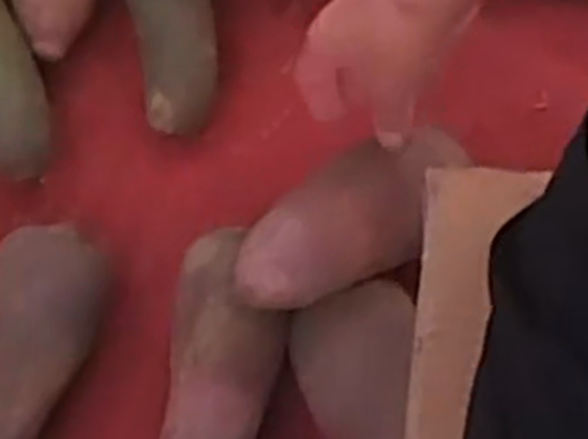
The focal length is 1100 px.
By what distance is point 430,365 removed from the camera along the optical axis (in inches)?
19.41

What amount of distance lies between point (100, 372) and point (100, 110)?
0.180m

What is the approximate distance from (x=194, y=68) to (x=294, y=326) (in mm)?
179

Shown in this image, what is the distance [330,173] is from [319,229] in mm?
49

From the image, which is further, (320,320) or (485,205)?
(320,320)

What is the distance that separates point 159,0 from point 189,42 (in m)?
0.033

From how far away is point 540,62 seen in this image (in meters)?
0.747

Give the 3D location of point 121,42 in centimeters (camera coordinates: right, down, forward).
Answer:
(-12.3, -12.7, 77.7)

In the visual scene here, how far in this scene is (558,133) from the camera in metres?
0.760

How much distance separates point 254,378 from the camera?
2.022 feet

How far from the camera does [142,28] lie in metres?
0.699

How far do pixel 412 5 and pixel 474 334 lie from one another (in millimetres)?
149

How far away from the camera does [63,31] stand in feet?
2.333

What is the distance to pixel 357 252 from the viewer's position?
60.2cm

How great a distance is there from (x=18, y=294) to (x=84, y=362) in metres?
0.080

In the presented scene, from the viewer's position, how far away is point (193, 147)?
735mm

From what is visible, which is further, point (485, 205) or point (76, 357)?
point (76, 357)

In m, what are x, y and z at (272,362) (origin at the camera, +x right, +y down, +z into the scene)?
(-0.013, 0.080, 0.625)

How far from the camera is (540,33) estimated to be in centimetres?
73.9

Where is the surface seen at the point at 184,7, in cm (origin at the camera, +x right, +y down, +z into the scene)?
(-7.0, -13.6, 69.6)
